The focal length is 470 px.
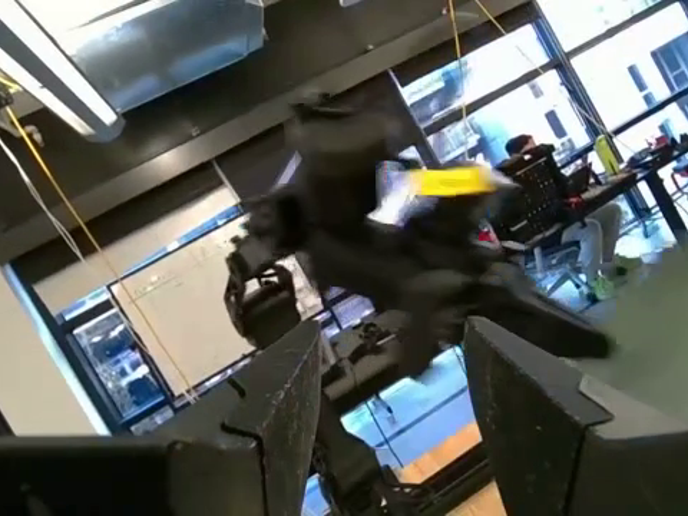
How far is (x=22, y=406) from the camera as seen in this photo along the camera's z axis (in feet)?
9.828

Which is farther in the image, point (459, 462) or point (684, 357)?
point (459, 462)

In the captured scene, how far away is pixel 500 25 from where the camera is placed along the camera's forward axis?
12.545 feet

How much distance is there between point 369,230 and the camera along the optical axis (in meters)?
0.309

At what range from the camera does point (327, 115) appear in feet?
0.991

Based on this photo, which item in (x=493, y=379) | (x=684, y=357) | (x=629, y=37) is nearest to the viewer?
(x=493, y=379)

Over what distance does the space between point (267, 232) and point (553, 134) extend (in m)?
4.098

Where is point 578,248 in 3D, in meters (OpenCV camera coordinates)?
(1.795, -0.071, 3.524)

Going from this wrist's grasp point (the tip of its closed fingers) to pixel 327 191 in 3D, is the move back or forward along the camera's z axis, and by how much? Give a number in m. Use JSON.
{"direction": "forward", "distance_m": 0.177}

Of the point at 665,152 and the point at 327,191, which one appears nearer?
the point at 327,191

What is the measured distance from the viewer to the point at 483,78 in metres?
3.824

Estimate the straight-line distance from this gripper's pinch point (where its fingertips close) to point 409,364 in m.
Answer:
0.134

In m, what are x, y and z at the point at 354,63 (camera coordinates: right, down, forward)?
(0.085, -1.520, 3.638)

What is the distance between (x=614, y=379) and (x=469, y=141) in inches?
149.95

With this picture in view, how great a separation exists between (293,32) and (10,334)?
2931mm

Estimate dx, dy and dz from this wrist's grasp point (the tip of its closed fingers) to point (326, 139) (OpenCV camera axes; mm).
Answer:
(-23, -89, 169)

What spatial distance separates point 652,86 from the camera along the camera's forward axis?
3.991 m

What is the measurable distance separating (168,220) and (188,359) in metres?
1.036

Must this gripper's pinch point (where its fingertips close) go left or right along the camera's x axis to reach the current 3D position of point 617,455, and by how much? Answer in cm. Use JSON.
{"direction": "right", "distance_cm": 1.9}

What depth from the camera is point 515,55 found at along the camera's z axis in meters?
3.862

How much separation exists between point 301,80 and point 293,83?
0.071 metres

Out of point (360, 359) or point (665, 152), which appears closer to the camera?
point (360, 359)

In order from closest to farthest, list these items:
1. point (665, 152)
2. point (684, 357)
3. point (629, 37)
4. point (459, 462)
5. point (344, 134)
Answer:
point (684, 357)
point (344, 134)
point (459, 462)
point (665, 152)
point (629, 37)

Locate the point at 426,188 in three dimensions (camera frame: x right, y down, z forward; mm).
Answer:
(51, -43, 286)

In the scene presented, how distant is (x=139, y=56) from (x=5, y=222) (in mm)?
1603

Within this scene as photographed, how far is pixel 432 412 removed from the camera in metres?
3.086

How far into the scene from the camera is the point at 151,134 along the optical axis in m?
3.456
